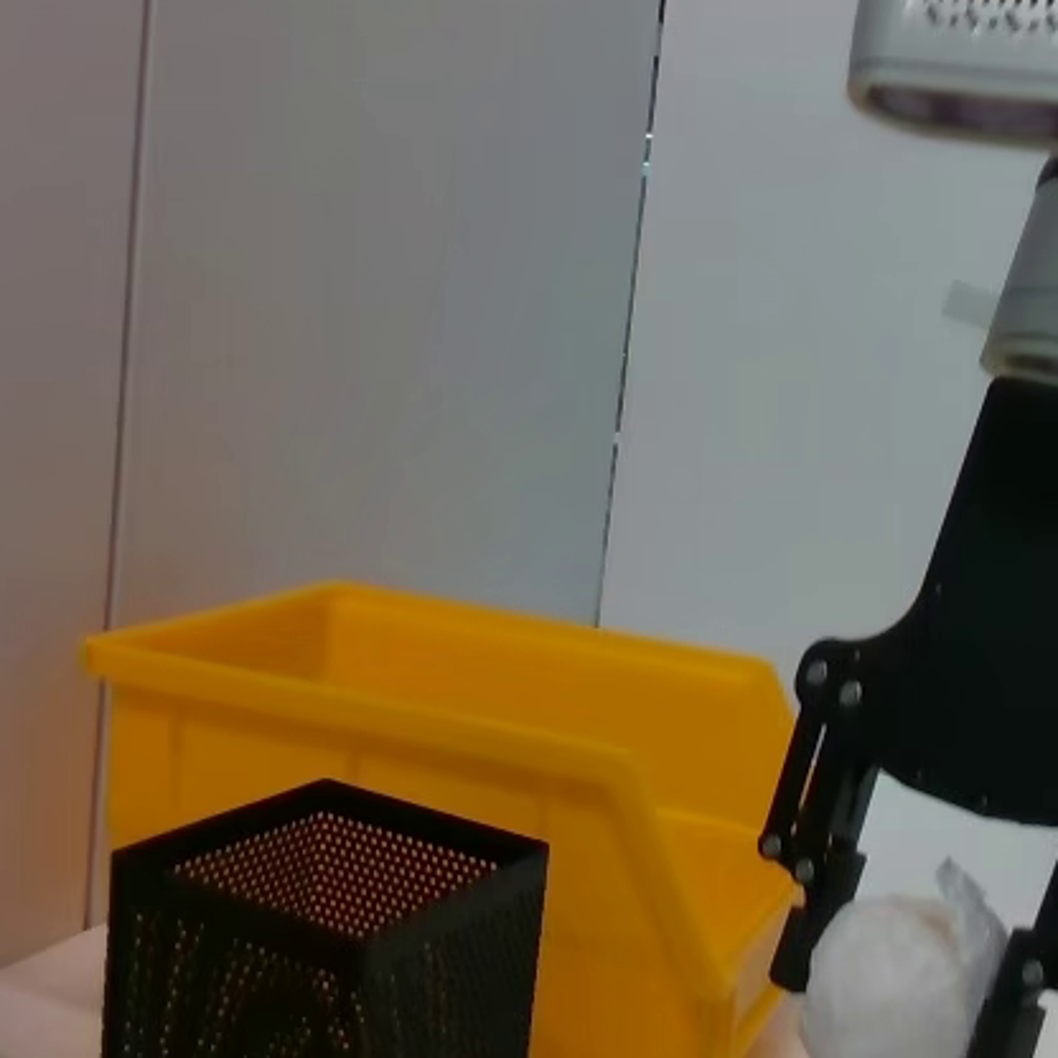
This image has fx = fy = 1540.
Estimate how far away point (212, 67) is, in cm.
54.9
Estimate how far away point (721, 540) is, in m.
0.900
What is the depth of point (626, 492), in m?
0.913
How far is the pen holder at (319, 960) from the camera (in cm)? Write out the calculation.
Real span ≈ 9.8 cm
Edge pixels: (108, 947), (540, 947)
Span in the image = 540 − 108 = 432 px
Depth = focal length × real span / span in the image = 1540 × 9.8 / 432 = 34.9 cm
